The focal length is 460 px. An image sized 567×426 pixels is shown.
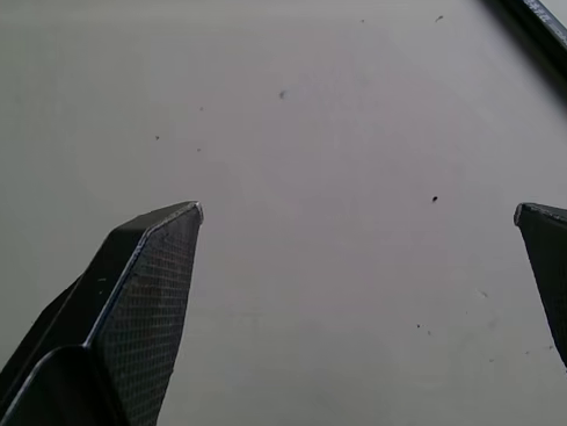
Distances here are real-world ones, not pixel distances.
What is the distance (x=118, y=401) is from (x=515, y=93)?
0.189 m

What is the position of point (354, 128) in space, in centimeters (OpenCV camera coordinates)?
(2.9, -3.5, 18.5)

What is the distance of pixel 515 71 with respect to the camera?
19.3 cm

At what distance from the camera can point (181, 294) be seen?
0.090 m

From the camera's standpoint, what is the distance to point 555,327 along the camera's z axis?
0.087m

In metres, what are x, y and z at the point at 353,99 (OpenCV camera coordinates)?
(0.030, -0.048, 0.193)

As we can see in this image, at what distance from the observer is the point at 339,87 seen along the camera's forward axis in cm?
19.7

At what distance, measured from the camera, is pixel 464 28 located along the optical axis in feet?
0.685

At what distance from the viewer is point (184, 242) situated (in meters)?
0.093

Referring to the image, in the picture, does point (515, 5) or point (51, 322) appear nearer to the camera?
point (51, 322)

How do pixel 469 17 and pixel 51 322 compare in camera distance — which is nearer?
pixel 51 322

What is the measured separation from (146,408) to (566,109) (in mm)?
189

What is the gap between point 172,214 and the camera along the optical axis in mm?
88

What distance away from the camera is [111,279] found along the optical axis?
66 millimetres

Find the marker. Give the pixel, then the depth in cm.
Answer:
(560, 41), 18.7 cm

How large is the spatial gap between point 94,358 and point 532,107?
7.41 inches

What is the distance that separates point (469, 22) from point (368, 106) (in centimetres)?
7.2
